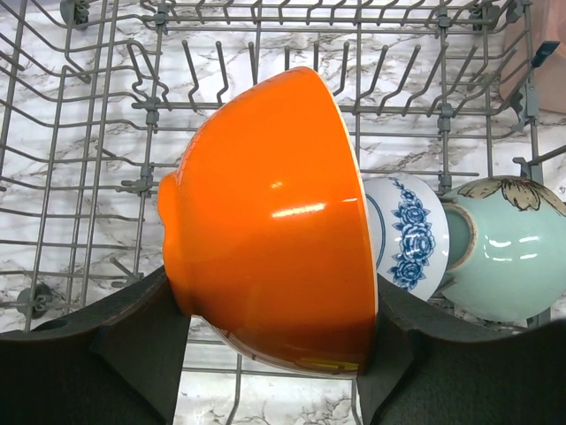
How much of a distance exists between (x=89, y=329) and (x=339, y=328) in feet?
0.206

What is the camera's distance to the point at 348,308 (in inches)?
3.79

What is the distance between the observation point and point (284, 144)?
9.9 centimetres

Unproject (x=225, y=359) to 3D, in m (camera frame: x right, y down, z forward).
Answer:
(-0.062, 0.148, 0.359)

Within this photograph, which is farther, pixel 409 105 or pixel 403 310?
pixel 409 105

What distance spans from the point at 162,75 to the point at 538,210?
1.318ft

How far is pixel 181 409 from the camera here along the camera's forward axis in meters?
0.353

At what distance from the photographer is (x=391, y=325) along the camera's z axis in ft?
0.264

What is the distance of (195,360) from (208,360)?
0.013 metres

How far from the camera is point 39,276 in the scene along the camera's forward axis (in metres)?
0.379

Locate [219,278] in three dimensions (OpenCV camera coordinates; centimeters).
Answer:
(-1.9, 1.8, 10.2)

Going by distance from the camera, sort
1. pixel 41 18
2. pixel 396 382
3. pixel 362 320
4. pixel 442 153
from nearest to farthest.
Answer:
pixel 396 382
pixel 362 320
pixel 442 153
pixel 41 18

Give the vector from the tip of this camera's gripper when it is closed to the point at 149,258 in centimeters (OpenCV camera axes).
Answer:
(-14.3, 2.6, 23.0)

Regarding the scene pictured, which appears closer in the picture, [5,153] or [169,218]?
[169,218]

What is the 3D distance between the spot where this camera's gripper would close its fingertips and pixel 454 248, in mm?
162

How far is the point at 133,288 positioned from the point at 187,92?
0.354 metres

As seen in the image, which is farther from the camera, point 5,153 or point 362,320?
point 5,153

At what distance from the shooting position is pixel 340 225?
93 millimetres

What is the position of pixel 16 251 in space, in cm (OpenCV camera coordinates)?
(-30.2, 3.9, 38.4)

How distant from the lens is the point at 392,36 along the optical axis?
0.410 meters

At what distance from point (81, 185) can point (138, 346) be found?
0.364 meters

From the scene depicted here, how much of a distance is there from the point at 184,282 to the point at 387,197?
0.191 meters

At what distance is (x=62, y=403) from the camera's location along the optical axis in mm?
62

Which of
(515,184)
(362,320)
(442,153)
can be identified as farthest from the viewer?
(442,153)

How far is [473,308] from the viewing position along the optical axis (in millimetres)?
275

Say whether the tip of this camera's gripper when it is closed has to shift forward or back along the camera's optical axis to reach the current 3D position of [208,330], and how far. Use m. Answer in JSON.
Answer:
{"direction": "forward", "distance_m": 0.216}

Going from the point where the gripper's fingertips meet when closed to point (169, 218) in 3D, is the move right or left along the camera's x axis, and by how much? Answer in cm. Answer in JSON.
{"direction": "left", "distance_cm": 3.1}
